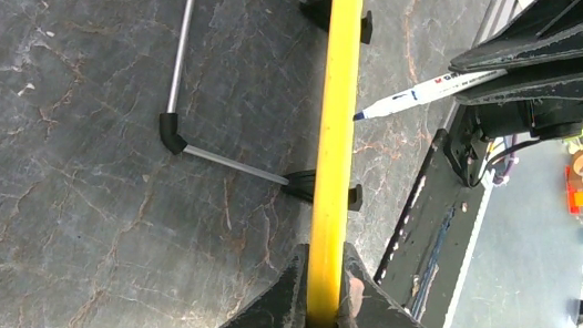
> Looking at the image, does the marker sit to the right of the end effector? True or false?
True
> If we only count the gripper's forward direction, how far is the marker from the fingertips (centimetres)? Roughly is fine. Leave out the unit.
11
